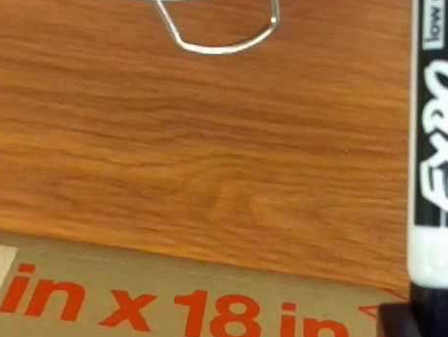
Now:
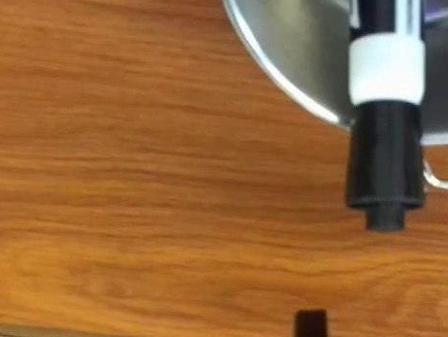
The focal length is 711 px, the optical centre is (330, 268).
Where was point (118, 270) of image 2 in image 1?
out of view
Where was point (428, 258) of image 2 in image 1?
[237, 154]
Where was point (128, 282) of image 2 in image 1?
out of view
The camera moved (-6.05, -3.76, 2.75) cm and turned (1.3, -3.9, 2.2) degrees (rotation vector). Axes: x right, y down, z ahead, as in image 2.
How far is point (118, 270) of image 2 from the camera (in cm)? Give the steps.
Match in image 1: out of view, so can't triangulate
Estimated depth: about 29.7 cm
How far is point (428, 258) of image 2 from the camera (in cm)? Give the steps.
Match in image 1: (237, 154)
Lens distortion: small
Without the rotation = (237, 154) rotated by (-1.3, 3.9, -2.2) degrees = (282, 174)
Parallax in x = 282 - 428 = -146 px
Pixels from centre = 282 - 330 = -48 px
Depth = (focal length * move right - pixels from centre * move ahead) / parallax = (711 * (-6.05) - (-48) * 2.75) / (-146) = (-4301.55 - (-132)) / (-146) = -4169.55 / (-146) = 28.6 cm
